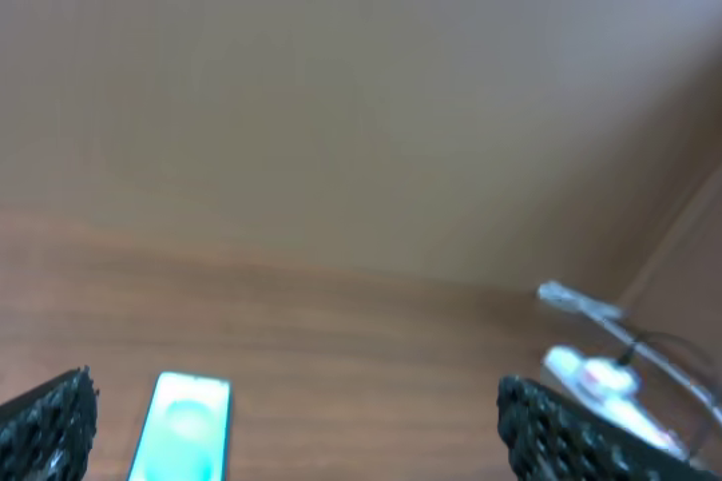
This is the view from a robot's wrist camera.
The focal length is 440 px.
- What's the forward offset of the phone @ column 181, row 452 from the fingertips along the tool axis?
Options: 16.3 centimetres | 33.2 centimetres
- 16.3 centimetres
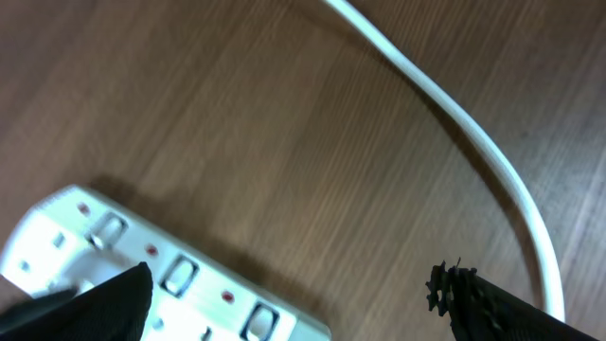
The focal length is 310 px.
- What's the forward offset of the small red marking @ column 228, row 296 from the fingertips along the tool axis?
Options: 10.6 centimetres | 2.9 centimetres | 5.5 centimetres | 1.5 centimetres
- 5.5 centimetres
